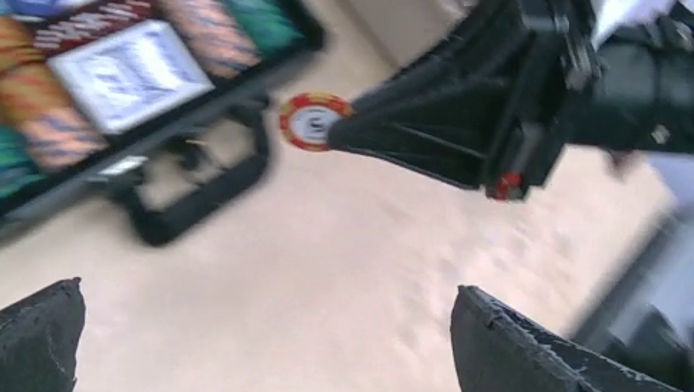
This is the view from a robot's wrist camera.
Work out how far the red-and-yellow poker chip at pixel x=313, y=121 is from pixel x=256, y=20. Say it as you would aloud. twenty-two centimetres
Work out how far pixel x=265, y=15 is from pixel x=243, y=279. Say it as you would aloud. twenty-one centimetres
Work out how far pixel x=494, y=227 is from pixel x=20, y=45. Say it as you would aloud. forty-four centimetres
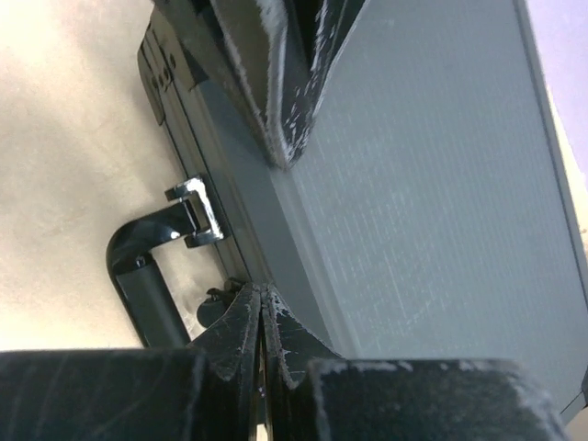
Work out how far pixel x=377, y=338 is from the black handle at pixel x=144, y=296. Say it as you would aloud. twelve centimetres
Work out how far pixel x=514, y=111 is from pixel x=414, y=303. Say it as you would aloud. thirteen centimetres
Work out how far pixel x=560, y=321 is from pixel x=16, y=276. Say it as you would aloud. thirty-two centimetres
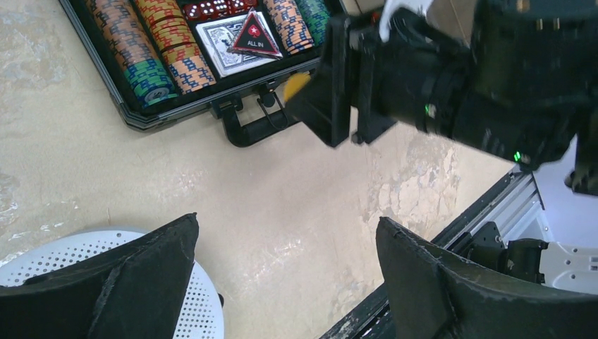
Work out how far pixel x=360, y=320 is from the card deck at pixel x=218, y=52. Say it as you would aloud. forty-one centimetres
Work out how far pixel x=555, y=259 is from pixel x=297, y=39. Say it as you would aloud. forty-six centimetres
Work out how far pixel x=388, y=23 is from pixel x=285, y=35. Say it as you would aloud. twenty-three centimetres
